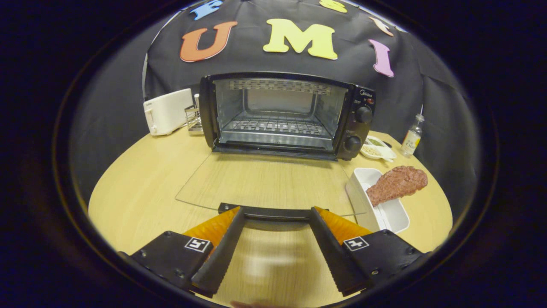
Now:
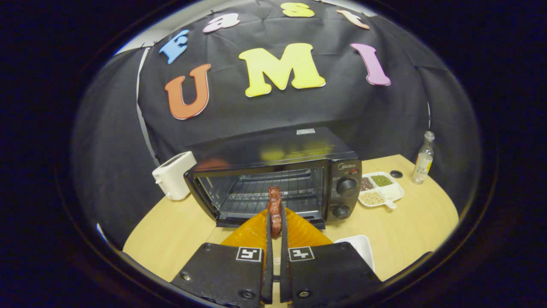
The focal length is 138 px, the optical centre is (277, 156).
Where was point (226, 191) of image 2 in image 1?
[229, 117]
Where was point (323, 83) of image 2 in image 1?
[335, 57]
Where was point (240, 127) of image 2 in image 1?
hidden
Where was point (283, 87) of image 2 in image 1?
[299, 51]
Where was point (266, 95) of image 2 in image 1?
[281, 53]
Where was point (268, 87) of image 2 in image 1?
[286, 48]
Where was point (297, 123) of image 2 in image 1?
hidden
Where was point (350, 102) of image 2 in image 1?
[354, 78]
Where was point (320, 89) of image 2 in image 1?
[331, 61]
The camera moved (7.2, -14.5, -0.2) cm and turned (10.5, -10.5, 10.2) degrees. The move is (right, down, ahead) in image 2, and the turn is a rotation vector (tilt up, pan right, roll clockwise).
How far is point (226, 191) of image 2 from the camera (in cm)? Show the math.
Same point in image 1: (229, 117)
Lens distortion: too large to triangulate
Estimated depth ≈ 35.2 cm
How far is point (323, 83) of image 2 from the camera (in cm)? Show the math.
Same point in image 1: (335, 57)
Lens distortion: too large to triangulate
Estimated depth ≈ 49.0 cm
